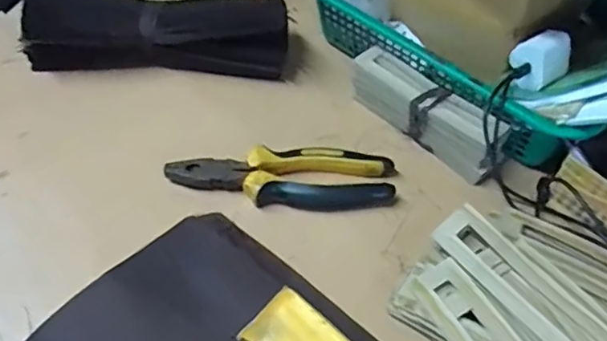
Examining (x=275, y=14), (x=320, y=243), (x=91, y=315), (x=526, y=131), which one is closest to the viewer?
(x=91, y=315)

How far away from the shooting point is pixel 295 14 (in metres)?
0.69

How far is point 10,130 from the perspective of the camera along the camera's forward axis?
522mm

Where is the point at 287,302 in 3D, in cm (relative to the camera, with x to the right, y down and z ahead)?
(-1.0, 8.5, 35.1)

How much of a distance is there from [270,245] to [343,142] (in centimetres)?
16.2

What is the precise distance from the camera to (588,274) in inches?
16.98

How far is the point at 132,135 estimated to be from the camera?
0.54 m

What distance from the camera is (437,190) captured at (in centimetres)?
52.1

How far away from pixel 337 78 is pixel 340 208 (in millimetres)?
206

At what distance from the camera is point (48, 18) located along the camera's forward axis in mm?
561

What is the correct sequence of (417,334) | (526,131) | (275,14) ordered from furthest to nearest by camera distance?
(275,14) > (526,131) > (417,334)

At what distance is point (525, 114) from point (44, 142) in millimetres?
442

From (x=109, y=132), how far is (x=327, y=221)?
0.23m

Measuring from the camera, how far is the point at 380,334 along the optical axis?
1.321 feet

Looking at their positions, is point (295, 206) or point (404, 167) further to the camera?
point (404, 167)

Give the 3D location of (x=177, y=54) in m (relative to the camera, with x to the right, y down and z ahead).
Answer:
(-0.132, -0.122, 0.580)

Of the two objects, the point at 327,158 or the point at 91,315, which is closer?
the point at 91,315

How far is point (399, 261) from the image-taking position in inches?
17.95

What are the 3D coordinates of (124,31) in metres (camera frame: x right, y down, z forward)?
(-0.185, -0.143, 0.570)

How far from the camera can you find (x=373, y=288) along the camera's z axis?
0.43m

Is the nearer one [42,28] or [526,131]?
[526,131]

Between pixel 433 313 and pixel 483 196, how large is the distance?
0.17 m

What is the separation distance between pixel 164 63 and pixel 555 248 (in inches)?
16.96
